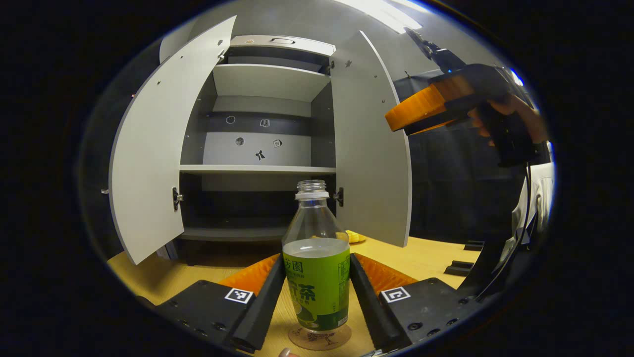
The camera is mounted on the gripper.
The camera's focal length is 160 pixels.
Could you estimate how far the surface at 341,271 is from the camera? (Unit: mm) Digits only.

109

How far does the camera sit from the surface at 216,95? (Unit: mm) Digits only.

557

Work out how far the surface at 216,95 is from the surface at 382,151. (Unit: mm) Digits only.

786

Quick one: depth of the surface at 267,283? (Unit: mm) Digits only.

87

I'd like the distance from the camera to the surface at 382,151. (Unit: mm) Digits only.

321

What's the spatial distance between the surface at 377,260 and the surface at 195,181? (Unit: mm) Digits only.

727

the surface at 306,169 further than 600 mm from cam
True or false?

false

